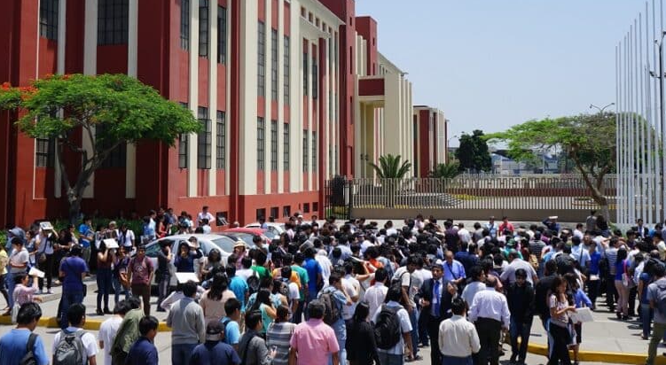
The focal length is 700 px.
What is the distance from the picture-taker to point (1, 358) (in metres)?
6.56

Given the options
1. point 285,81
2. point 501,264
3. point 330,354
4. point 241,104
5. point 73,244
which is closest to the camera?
point 330,354

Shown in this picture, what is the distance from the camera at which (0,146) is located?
21.1 metres

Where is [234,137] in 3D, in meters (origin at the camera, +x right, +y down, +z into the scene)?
(-4.22, -1.92, 29.74)

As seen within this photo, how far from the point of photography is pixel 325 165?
1675 inches

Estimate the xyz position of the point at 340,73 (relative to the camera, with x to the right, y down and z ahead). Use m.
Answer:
(0.54, -7.34, 46.99)

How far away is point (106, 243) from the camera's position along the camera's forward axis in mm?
14065

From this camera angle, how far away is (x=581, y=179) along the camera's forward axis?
43871mm

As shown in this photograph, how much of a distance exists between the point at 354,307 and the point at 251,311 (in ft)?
9.28

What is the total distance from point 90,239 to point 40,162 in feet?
17.4

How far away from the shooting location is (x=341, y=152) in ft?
154

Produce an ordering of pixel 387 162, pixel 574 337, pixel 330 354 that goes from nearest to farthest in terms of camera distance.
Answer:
pixel 330 354 → pixel 574 337 → pixel 387 162

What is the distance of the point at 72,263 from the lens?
1210cm

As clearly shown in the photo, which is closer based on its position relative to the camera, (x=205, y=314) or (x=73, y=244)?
(x=205, y=314)

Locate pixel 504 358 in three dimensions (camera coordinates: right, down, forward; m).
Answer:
(2.83, 2.92, 11.61)

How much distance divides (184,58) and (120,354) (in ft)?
64.5

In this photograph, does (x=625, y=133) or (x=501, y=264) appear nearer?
(x=501, y=264)

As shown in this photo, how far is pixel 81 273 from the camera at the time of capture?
12212 mm

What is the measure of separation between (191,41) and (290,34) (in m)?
10.9

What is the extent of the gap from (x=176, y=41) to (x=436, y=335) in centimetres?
1722

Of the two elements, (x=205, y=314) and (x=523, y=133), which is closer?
(x=205, y=314)

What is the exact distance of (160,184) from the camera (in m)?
23.8

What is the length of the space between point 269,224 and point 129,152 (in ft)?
20.6
